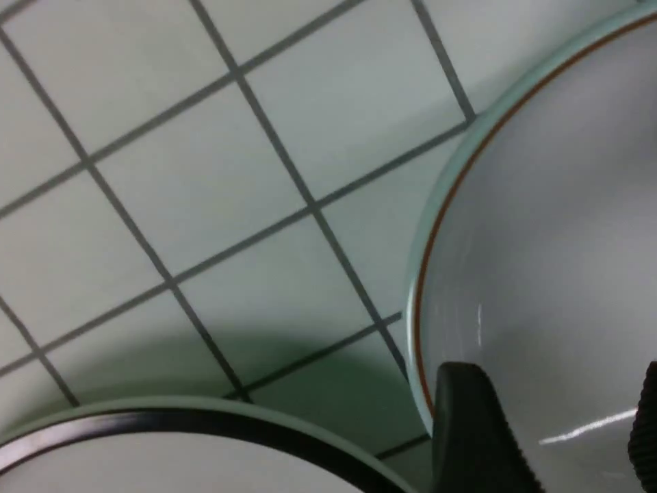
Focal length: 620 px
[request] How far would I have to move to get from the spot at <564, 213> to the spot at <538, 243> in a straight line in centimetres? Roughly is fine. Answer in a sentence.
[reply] The direct distance between the spot at <564, 213> and the spot at <538, 243> works out to 1 cm.
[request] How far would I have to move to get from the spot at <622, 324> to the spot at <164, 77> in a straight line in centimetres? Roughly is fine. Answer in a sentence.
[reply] The direct distance between the spot at <622, 324> and the spot at <164, 77> works out to 13 cm.
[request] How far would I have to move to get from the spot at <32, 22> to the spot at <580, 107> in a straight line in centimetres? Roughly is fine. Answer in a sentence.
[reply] The direct distance between the spot at <32, 22> and the spot at <580, 107> works out to 13 cm.
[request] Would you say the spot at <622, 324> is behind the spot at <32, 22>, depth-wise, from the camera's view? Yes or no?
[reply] yes
